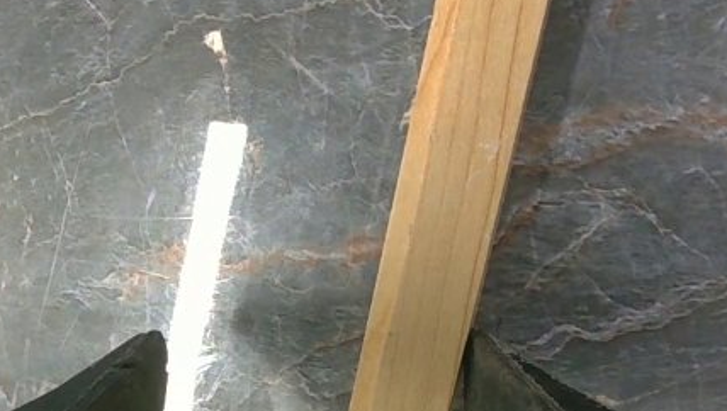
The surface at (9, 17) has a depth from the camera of 7 in.
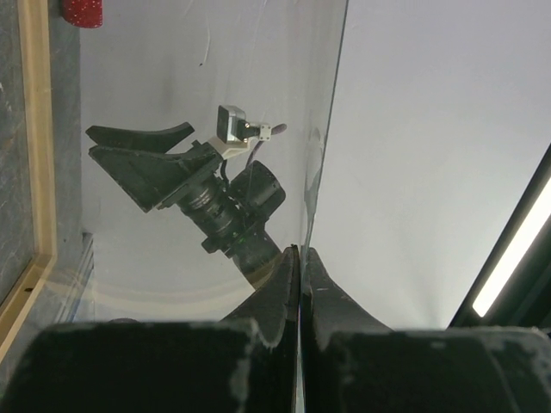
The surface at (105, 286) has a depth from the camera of 31 in.
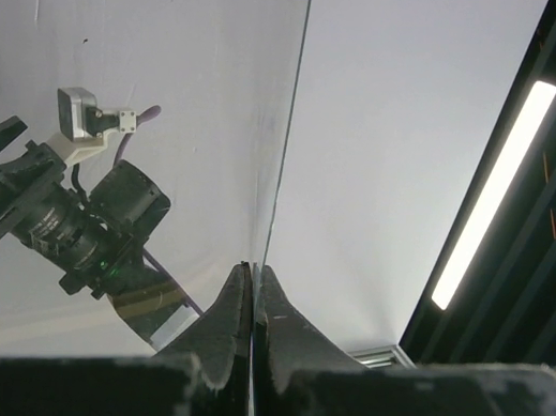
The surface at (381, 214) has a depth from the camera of 34 in.
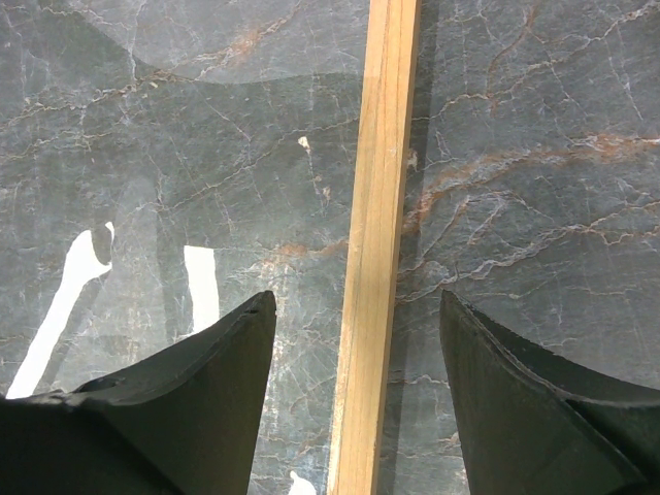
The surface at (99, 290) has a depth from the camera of 9 in.
